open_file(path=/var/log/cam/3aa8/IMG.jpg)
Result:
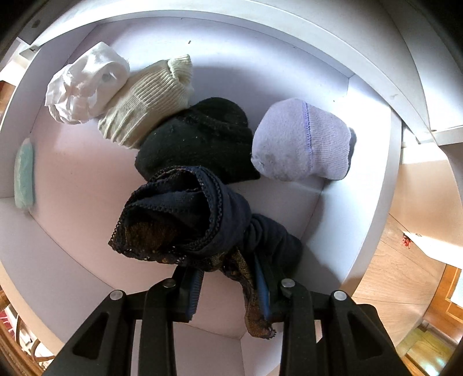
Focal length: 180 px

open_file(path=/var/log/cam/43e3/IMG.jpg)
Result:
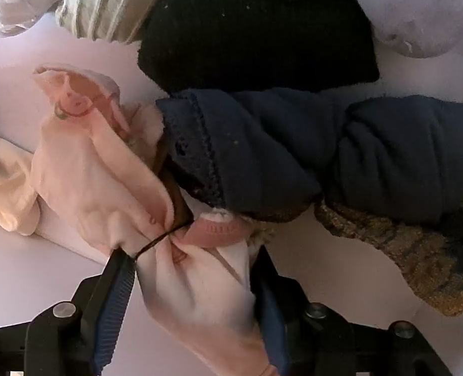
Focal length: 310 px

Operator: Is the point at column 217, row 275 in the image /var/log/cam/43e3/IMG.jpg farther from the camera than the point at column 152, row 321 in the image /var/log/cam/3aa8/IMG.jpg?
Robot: yes
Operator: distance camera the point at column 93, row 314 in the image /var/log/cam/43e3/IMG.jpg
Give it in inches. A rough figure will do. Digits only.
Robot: 3
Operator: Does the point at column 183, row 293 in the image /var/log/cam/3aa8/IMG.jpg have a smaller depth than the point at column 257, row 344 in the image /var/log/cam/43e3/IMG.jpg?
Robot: yes
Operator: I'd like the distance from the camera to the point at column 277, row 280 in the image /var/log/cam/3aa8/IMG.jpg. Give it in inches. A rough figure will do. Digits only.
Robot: 3
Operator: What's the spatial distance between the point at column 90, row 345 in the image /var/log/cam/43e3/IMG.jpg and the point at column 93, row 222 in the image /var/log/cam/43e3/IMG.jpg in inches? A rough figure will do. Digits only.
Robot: 2
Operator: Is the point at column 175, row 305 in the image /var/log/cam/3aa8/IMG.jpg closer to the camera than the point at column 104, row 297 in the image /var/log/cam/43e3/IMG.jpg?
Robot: yes
